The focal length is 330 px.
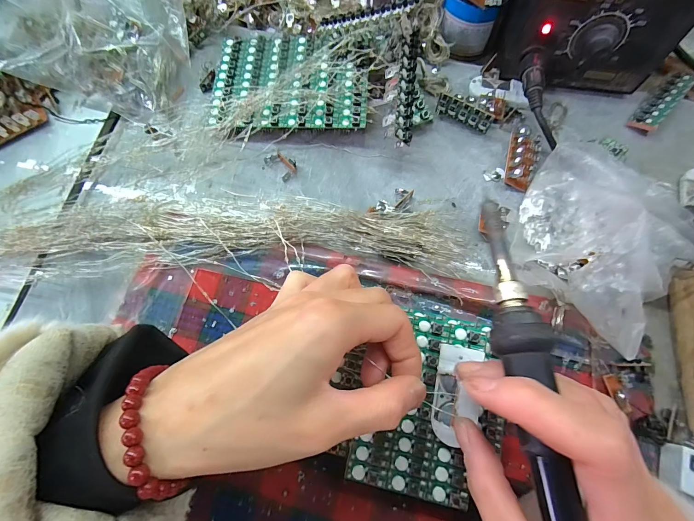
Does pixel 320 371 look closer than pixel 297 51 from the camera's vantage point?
Yes

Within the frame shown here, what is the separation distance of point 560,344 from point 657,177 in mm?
161

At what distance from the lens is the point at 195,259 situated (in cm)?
24.4

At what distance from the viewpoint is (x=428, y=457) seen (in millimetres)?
181

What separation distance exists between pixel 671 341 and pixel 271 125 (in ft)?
1.076

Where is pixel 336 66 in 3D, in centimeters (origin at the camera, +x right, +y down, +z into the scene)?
(-0.9, -16.2, 27.5)

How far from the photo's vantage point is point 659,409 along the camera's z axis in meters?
0.210

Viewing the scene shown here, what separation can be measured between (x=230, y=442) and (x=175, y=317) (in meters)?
0.148

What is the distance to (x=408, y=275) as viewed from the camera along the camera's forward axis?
23.6 cm

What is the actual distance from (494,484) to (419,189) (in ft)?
0.640

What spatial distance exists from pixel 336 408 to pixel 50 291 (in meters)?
0.248

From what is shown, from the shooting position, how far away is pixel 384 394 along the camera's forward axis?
0.454 ft

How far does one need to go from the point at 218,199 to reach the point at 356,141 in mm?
122

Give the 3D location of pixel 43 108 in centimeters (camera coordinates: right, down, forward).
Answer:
(-25.8, -12.9, 28.0)

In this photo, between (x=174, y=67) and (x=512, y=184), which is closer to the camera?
(x=512, y=184)

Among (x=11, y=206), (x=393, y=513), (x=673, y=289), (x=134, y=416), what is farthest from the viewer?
(x=11, y=206)

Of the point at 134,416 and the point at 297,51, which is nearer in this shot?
the point at 134,416

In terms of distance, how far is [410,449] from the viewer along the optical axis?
18.2 centimetres

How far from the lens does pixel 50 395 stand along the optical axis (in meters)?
0.123

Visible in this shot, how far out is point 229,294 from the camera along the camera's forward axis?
0.782 ft

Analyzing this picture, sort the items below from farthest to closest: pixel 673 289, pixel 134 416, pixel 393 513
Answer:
pixel 673 289, pixel 393 513, pixel 134 416

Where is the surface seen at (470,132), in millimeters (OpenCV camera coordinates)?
(103, -108, 276)

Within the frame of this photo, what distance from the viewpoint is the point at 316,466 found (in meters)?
0.205
